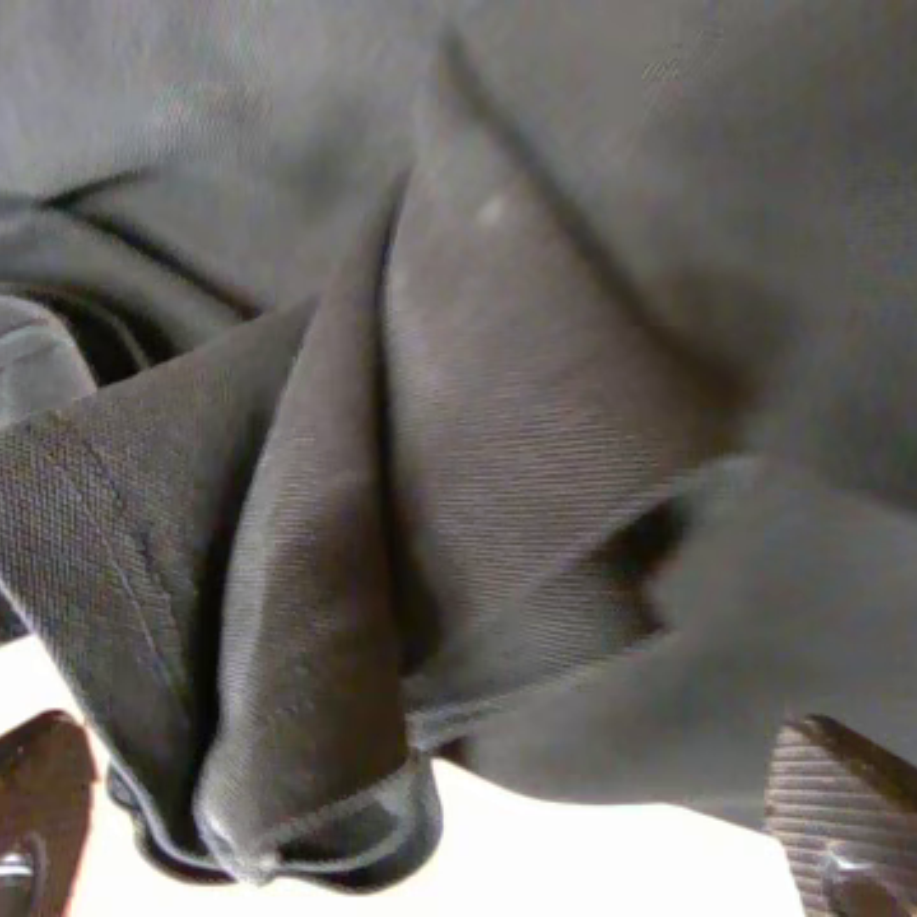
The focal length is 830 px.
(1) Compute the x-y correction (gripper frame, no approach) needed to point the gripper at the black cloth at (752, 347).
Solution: 54mm to the right and 30mm up
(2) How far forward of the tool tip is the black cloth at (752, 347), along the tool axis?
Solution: 63mm
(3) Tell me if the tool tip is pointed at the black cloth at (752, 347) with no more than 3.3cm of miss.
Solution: no
